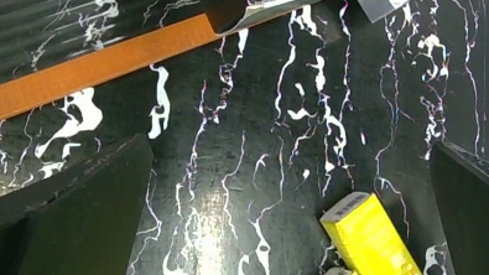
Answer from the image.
What's the approach-axis offset to the yellow carton at pixel [369, 245] from the fingertips (centimeters)? 6.5 cm
how much do we shift the wrist sideways to center the fingers on the yellow carton at pixel [369, 245]
[centimeters] 5.5 cm right
